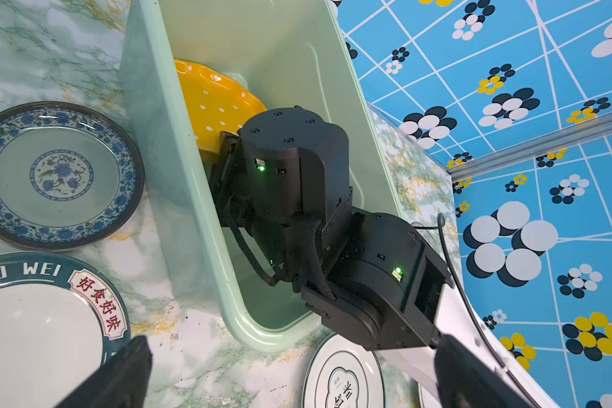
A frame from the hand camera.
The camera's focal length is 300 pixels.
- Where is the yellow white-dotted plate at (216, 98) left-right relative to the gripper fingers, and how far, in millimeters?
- Left 107mm.
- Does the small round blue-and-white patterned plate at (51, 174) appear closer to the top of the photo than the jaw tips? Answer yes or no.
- Yes.
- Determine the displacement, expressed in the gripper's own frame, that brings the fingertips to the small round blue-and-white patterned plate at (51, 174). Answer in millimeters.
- Left 253mm / down 47mm / forward 225mm.
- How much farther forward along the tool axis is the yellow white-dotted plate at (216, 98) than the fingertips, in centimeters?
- 39.6cm.
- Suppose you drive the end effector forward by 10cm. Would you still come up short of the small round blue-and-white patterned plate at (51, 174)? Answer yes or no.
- Yes.
